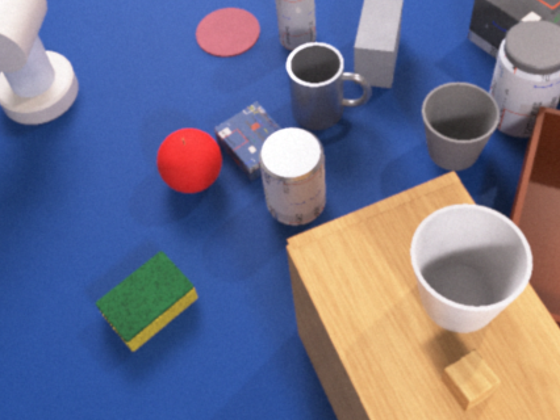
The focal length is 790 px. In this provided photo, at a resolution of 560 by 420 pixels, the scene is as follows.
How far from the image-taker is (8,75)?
3.364 feet

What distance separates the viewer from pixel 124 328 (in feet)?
2.908

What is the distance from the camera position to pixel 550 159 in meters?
0.994

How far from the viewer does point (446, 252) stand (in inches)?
26.80

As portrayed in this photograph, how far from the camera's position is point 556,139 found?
38.59 inches

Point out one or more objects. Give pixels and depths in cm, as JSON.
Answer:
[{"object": "block", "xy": [377, 40], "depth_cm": 101.6}, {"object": "box", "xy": [246, 137], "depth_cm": 101.2}, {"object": "coaster", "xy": [228, 32], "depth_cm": 113.8}]

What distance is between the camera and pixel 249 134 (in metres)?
1.013

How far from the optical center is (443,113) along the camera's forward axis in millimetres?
1000
